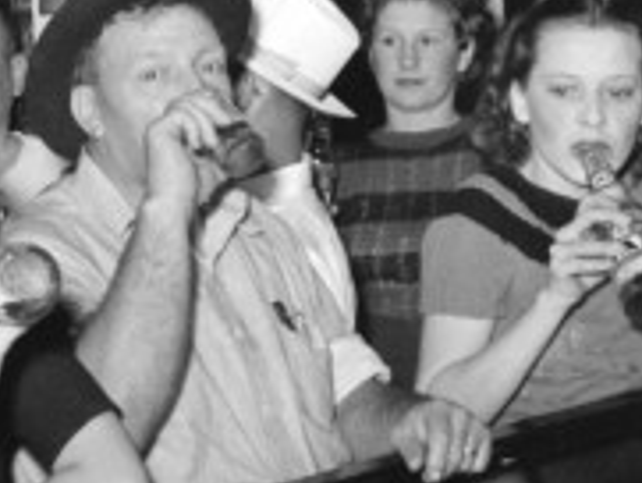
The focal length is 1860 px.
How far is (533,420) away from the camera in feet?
8.60

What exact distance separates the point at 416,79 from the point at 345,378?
3.92ft

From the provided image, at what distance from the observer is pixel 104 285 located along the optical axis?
2.65 metres

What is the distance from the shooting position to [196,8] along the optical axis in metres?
2.75

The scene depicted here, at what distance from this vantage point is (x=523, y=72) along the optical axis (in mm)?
2934

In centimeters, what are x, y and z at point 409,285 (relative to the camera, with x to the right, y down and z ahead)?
(17, 9, 361)

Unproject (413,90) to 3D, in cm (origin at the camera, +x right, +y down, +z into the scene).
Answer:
(19, -31, 384)

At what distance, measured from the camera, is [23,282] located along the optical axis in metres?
1.83

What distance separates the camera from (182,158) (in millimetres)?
2503

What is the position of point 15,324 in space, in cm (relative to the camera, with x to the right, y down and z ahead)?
(-31, 8, 187)

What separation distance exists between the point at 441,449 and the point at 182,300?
1.33ft

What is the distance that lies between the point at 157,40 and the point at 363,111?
2357 millimetres

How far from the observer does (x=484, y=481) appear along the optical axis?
2402 mm

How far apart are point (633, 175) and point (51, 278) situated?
1410 millimetres

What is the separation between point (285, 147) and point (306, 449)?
0.99 metres

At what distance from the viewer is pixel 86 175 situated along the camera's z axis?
8.90ft

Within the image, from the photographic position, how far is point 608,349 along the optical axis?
287 cm

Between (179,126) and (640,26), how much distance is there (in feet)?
2.67
